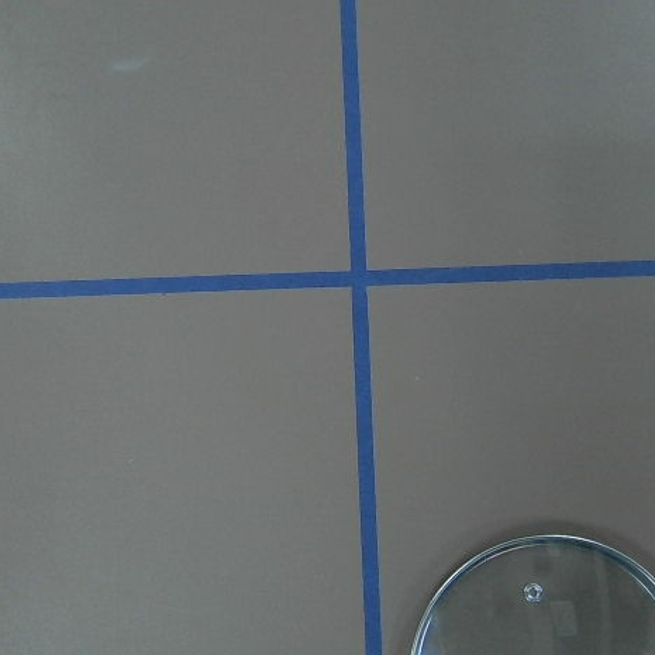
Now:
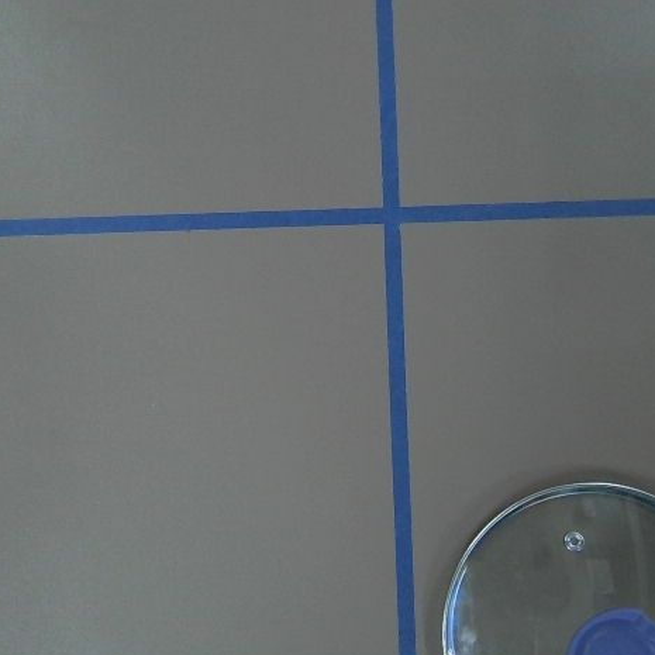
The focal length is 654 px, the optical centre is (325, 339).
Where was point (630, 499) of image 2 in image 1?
[586, 550]
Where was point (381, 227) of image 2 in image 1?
[348, 290]
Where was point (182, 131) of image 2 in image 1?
[159, 199]
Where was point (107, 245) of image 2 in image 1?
[87, 308]
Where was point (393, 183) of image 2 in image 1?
[360, 248]
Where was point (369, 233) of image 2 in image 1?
[337, 296]
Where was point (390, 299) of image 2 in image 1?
[358, 358]
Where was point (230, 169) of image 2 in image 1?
[204, 235]
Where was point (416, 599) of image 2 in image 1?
[383, 648]
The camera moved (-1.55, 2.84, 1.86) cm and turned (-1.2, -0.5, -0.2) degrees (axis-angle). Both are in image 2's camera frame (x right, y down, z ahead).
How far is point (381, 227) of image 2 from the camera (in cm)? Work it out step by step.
In image 1: (348, 290)
Lens distortion: small
Corrected for the turn = (348, 290) rotated by (1.2, 0.5, 0.2) degrees = (354, 276)
Shift in y = 276 - 227 = 49 px
Pixels from centre = 276 - 339 = -63 px
Depth = (focal length * move down - pixels from centre * move ahead) / shift = (654 * 2.84 - (-63) * 1.86) / 49 = (1857.36 - (-117.18)) / 49 = 1974.54 / 49 = 40.3 cm
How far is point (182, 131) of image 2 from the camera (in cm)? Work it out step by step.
In image 1: (159, 199)
Lens distortion: small
Corrected for the turn = (159, 199) rotated by (1.2, 0.5, 0.2) degrees = (165, 184)
Shift in y = 184 - 131 = 53 px
Pixels from centre = 184 - 339 = -155 px
Depth = (focal length * move down - pixels from centre * move ahead) / shift = (654 * 2.84 - (-155) * 1.86) / 53 = (1857.36 - (-288.3)) / 53 = 2145.66 / 53 = 40.5 cm
